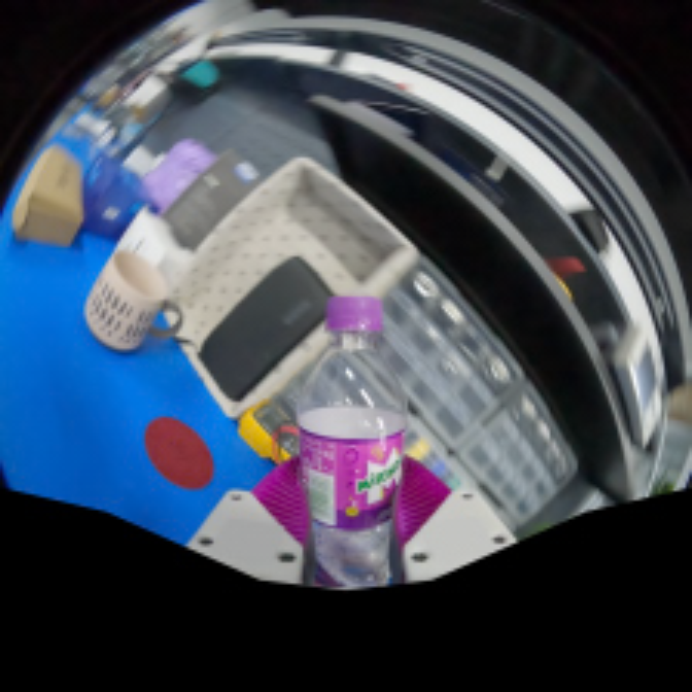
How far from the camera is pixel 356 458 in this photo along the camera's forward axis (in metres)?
0.109

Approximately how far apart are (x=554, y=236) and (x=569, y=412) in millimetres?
371

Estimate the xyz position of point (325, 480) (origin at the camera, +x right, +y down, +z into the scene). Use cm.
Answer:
(-1.0, 6.2, 11.3)

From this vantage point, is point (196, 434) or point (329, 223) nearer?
point (196, 434)

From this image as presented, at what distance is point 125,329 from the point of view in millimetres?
219

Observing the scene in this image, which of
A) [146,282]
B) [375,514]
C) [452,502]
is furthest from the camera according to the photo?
[146,282]

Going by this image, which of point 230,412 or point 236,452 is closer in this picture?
point 236,452

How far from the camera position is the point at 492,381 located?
0.391 m

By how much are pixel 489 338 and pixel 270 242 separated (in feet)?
1.312

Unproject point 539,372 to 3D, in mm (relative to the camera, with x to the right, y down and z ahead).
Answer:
(411, 58, 469)

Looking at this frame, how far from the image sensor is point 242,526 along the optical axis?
0.073m

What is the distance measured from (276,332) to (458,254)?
347mm

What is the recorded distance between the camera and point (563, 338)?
0.294 metres

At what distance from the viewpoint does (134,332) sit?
0.234 metres

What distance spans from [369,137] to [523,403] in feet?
1.640

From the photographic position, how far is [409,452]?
0.368 meters

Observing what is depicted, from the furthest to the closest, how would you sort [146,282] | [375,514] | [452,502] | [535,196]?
[535,196], [146,282], [375,514], [452,502]

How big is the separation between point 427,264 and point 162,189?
0.571m

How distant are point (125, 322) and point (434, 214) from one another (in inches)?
18.40

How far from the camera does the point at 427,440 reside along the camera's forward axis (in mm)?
373

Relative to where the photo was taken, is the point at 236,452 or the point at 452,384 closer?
the point at 236,452

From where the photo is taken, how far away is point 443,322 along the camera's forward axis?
1.337ft

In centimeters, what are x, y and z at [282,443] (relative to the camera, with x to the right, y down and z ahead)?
(-8.8, 13.5, 34.7)
